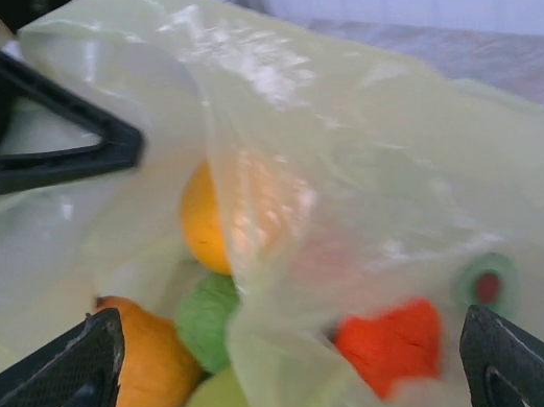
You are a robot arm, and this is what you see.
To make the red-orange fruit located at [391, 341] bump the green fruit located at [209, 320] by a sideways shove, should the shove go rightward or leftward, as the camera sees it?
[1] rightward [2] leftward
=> [2]
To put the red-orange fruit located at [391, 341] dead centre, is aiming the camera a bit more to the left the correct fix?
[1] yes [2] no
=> [2]
